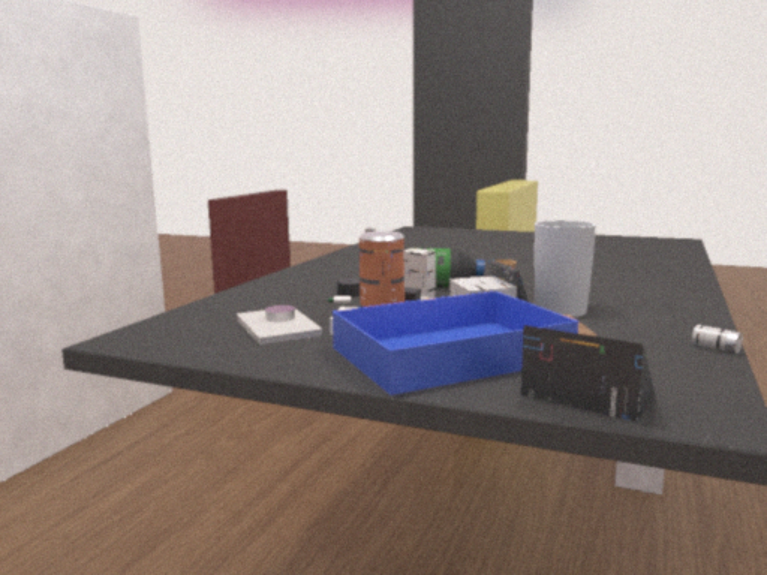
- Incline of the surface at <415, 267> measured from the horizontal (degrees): 90
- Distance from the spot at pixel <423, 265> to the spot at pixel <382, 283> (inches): 5.0
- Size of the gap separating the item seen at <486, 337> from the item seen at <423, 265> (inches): 6.1
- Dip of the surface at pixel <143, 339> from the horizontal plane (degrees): 0
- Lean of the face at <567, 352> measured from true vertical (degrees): 0
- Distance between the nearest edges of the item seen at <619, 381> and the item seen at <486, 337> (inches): 0.9
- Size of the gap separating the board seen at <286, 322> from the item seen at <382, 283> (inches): 3.4
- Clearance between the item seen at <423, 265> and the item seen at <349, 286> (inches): 2.8
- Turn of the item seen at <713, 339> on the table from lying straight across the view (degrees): 47
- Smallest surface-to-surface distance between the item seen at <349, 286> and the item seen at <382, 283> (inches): 3.3
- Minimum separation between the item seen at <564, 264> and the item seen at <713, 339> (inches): 6.8
